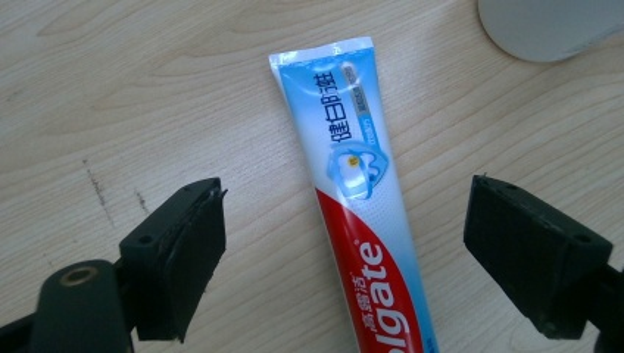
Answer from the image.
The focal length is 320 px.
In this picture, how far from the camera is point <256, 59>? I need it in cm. Estimated at 18.4 centimeters.
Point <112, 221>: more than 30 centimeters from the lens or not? no
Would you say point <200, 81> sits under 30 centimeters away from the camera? yes
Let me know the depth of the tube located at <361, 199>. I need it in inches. I'd say 6.0 inches.
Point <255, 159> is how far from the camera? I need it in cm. About 18.1 centimeters from the camera.
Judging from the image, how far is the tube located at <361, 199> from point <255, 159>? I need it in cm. Around 6.6 centimeters, point to point.
